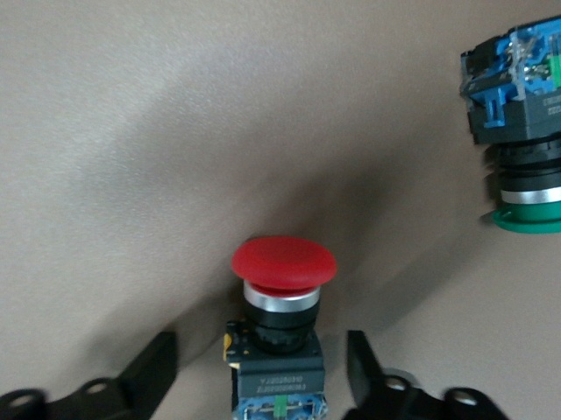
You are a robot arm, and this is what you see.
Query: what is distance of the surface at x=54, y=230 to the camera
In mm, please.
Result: 134
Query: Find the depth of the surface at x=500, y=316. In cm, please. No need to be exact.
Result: 18
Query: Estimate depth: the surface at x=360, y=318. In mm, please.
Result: 165
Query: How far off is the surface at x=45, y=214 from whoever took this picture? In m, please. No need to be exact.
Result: 0.13
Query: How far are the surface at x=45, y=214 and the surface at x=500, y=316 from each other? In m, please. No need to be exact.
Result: 0.22
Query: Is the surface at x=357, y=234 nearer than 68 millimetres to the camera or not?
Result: no
